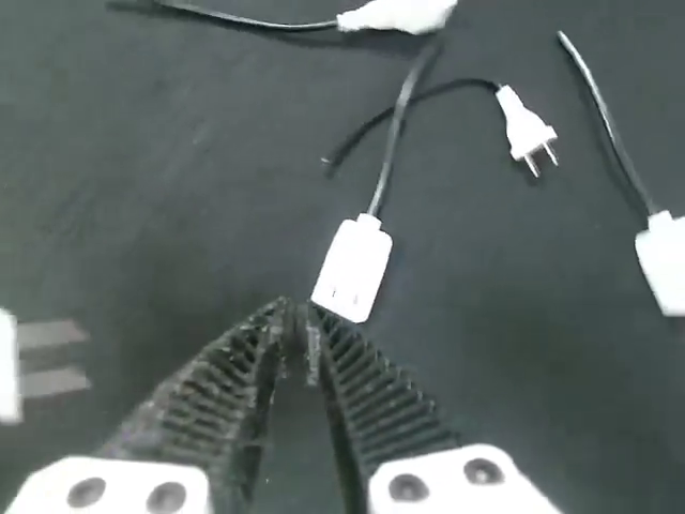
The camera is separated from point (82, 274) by 10.1 inches.
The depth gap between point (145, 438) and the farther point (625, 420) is 8.0 inches.
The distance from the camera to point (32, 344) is 9.8 inches.
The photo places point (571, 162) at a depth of 11.5 inches.
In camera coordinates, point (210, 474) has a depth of 2.8 inches.
